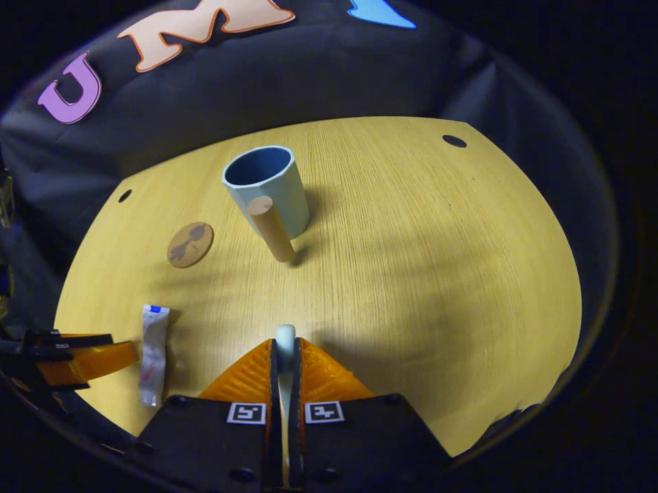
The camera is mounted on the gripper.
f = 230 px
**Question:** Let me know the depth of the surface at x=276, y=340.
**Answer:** 12.8 cm

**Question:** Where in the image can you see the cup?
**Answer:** x=267, y=187

